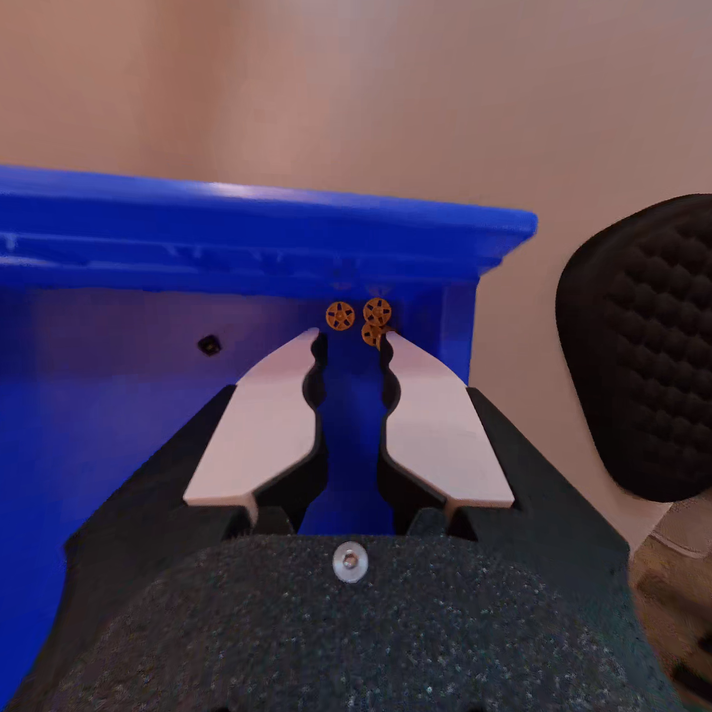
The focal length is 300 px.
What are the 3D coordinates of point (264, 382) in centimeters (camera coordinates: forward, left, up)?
(9.4, 2.9, -0.8)

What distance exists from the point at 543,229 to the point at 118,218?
0.200 meters

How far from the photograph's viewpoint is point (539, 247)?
0.176m

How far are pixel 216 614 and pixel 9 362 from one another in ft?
0.622

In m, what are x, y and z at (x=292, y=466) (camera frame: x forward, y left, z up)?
(0.068, 0.014, -0.025)

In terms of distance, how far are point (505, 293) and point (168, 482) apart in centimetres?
18.3

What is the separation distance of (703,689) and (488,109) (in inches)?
93.00

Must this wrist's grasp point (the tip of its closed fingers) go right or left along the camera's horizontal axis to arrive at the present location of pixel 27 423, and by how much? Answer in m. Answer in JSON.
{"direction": "left", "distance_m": 0.168}

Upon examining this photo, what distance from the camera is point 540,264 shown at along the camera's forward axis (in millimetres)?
178

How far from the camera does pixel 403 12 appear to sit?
0.494 ft

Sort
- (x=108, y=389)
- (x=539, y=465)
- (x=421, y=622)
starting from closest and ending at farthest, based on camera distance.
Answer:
(x=421, y=622) < (x=539, y=465) < (x=108, y=389)

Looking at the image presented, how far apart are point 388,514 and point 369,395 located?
0.077 m

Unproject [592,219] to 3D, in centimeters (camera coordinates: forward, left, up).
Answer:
(17.7, -14.0, 8.1)

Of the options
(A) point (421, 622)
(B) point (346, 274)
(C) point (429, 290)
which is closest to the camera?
(A) point (421, 622)

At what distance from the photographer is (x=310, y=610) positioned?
43 mm

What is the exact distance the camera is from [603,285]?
0.165 metres

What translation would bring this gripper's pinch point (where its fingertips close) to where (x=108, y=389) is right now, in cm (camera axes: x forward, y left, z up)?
(1.3, 12.9, -2.7)

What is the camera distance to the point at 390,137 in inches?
6.23

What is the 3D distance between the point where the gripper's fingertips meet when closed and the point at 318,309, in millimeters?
32

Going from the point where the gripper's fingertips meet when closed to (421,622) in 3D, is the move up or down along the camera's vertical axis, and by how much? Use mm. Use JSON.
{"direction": "down", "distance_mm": 47}

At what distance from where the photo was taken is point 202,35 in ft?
0.468

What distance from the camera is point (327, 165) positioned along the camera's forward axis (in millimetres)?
157

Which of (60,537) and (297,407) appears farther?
(60,537)

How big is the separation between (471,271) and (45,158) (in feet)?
0.664

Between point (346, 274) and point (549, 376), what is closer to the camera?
point (346, 274)

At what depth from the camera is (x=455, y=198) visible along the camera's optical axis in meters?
0.167

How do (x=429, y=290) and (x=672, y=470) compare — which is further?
(x=672, y=470)
